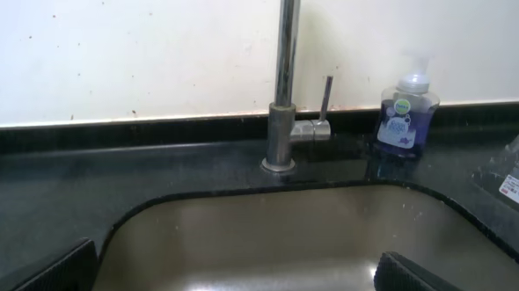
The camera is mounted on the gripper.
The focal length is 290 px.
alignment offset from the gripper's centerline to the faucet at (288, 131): Right: 7 centimetres; down: 8 centimetres
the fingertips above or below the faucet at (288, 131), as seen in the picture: Below
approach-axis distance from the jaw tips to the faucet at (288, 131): 31 centimetres
